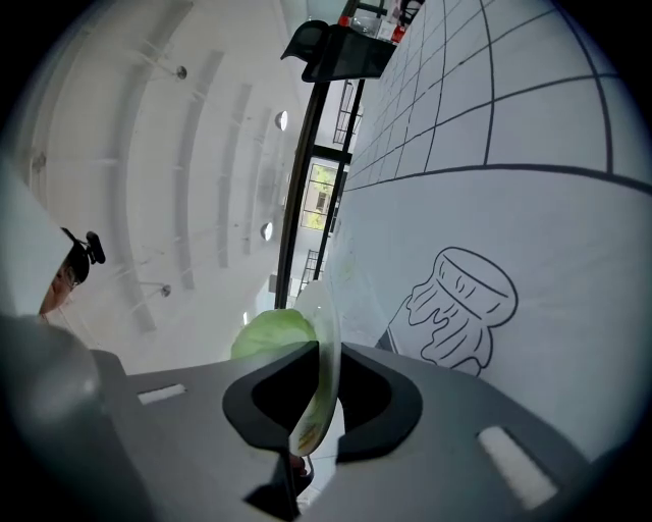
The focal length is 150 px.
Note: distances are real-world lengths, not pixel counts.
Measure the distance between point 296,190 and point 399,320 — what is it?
775mm

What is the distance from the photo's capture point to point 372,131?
330 millimetres

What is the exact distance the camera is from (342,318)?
304mm

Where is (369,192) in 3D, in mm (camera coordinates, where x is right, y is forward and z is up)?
(85, 291, 149)

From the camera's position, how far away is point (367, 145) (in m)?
0.364

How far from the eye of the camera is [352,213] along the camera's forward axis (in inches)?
15.74

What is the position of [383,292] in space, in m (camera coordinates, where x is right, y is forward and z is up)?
(0.064, 0.169, -0.031)

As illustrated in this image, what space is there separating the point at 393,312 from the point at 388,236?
94 mm

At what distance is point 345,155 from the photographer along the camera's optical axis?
68.3 centimetres

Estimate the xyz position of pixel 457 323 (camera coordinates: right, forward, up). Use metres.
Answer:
(0.075, 0.070, -0.034)

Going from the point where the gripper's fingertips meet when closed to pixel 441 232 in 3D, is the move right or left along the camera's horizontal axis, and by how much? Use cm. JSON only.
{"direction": "right", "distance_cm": 9.1}

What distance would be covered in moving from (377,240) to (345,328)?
6.62 inches

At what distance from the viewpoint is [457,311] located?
73 millimetres

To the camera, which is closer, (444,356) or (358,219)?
(444,356)

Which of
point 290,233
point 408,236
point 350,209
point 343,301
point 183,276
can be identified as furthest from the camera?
point 183,276

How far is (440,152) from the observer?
0.098 m

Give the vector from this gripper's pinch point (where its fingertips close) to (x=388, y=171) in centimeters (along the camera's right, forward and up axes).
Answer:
(10.2, 10.2, 19.8)

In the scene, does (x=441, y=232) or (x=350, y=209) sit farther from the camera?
(x=350, y=209)

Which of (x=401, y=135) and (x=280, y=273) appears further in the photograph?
(x=280, y=273)

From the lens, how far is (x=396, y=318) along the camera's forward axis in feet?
0.436

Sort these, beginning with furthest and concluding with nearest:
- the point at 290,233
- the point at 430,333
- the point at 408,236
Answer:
the point at 290,233, the point at 408,236, the point at 430,333

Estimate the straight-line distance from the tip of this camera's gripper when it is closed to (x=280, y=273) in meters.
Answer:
0.841

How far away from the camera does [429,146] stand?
0.113 metres

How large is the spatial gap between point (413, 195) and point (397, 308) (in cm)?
11.6

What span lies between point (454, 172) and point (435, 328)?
113 mm

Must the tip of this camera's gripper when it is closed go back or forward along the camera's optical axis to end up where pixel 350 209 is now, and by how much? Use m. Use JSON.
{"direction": "forward", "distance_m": 0.328}

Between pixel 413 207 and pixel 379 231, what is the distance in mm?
77
